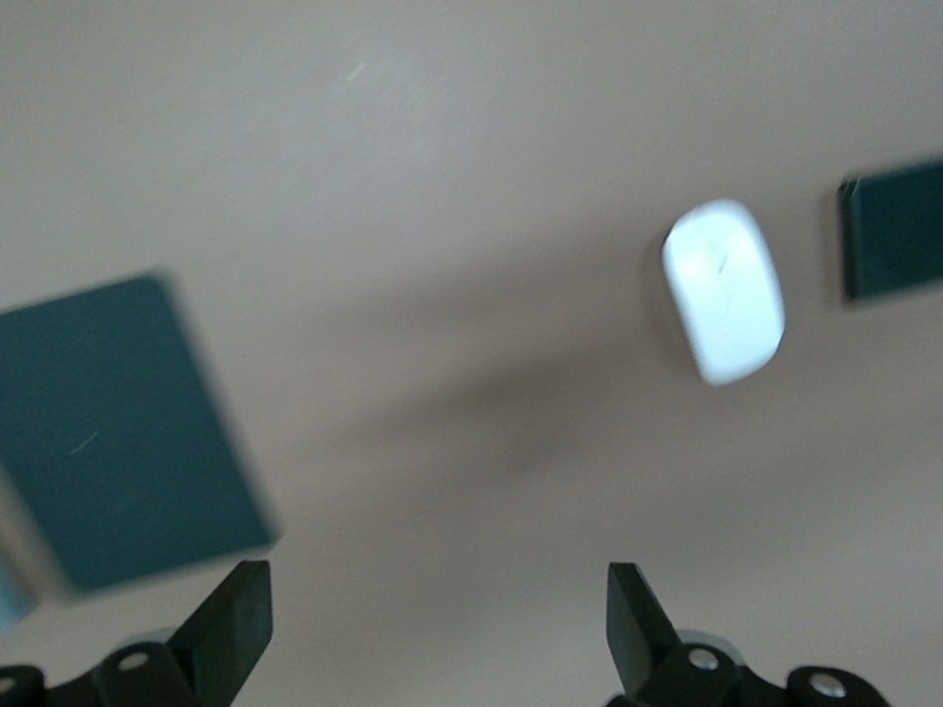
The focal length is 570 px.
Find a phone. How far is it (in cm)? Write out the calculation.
Pixel: (890, 236)
Edges: (889, 170), (895, 292)
Apparent size = √((895 − 889)² + (292 − 170)²) = 122 px
Physical size ≈ 8.1 cm
Distance from the camera = focal length × physical size / apparent size = 570 × 8.1 / 122 = 37.8 cm
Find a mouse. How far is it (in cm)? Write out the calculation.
Pixel: (721, 289)
Edges: (699, 207), (754, 372)
Apparent size = √((754 − 699)² + (372 − 207)²) = 174 px
Physical size ≈ 11.9 cm
Distance from the camera = focal length × physical size / apparent size = 570 × 11.9 / 174 = 39.0 cm
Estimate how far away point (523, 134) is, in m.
0.343
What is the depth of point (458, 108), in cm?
33.6
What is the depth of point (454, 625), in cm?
44.0
